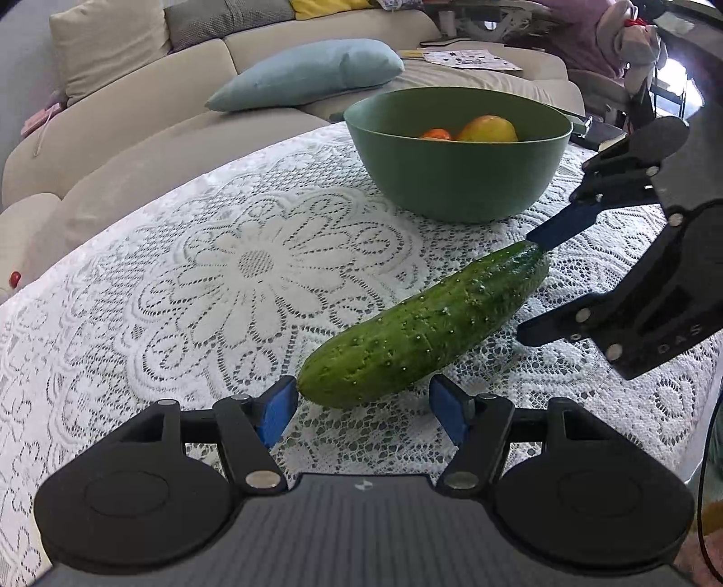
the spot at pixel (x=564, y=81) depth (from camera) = 86.9 centimetres.
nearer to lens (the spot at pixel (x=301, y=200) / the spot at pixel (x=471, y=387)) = The spot at pixel (x=471, y=387).
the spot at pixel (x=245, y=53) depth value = 90.6 centimetres.
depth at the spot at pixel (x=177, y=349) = 20.4 centimetres.
